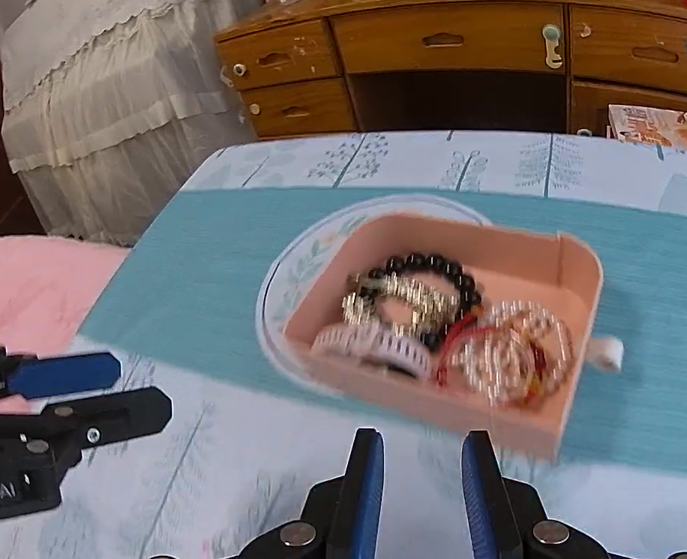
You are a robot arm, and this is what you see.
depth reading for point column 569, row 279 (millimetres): 282
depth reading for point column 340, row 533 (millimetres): 74
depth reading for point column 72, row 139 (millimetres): 1441
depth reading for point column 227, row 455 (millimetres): 287
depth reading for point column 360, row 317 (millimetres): 302
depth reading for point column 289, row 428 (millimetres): 287
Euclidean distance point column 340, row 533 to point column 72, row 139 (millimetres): 1800
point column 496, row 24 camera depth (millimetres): 752
